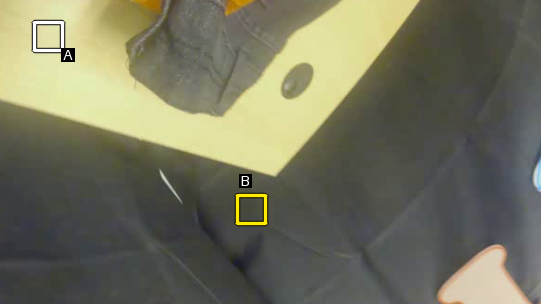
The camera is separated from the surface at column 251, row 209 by 660 mm.
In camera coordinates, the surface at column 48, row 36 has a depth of 155 mm.
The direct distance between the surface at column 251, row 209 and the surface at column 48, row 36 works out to 566 mm.
